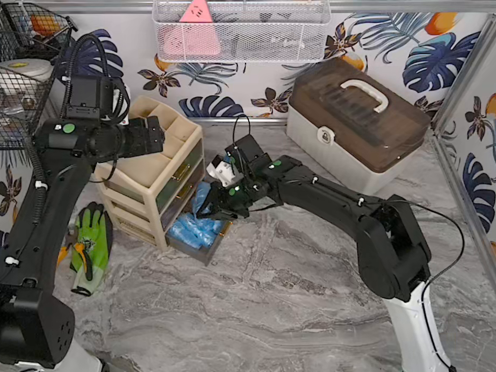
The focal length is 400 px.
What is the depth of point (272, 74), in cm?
116.3
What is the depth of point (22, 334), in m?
0.434
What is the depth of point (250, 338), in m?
0.844
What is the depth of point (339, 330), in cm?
85.6
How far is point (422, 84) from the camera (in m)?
1.175
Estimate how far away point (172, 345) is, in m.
0.834
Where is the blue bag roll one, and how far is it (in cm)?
(178, 230), 95.0 cm
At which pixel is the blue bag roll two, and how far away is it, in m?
(205, 237), 0.941 m
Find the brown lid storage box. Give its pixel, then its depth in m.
(365, 131), 0.936 m
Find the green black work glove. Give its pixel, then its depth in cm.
(94, 236), 97.6 cm
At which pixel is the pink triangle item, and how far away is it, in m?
(196, 27), 0.943 m
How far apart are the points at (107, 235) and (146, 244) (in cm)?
9.8
